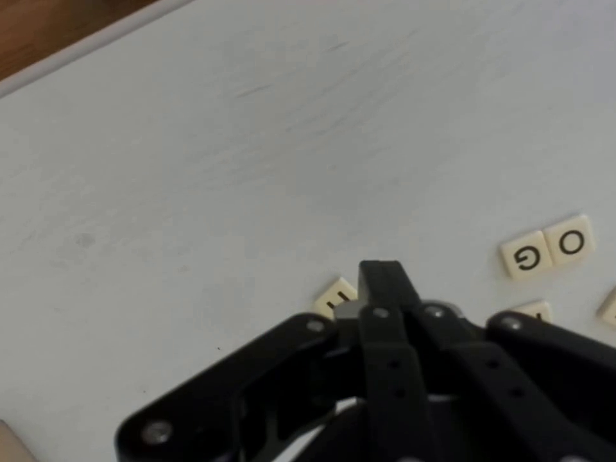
[INFO] distance camera to pixel (154, 102): 7 inches.
[INFO] pixel (225, 369)-to-pixel (548, 230) depth gap: 4 inches.
[INFO] sensor-to-pixel (175, 362) distance: 9 inches.
